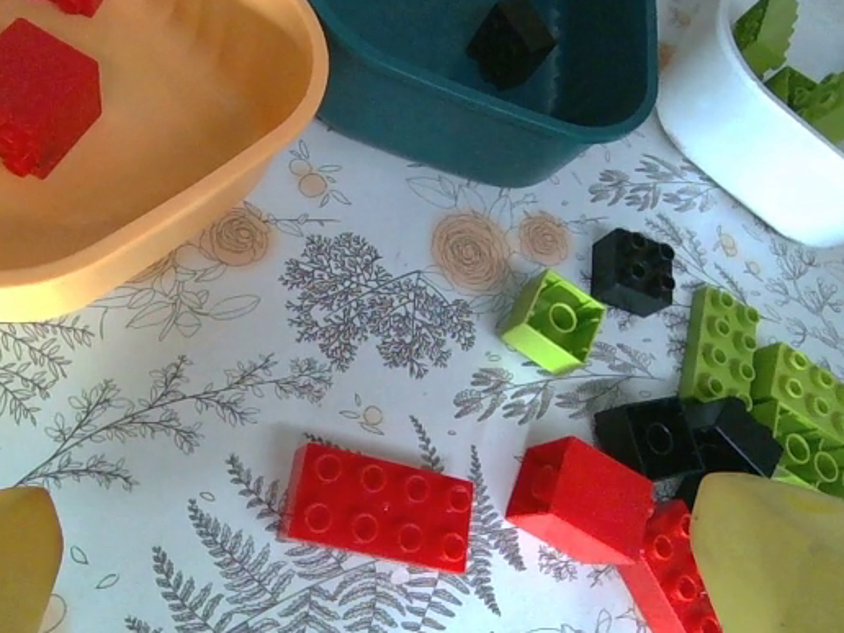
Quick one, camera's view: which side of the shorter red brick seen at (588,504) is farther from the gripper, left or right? right
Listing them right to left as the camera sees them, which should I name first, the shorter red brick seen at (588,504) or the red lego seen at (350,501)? the shorter red brick
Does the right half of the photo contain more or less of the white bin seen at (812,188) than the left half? more
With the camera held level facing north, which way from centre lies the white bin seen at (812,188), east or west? east
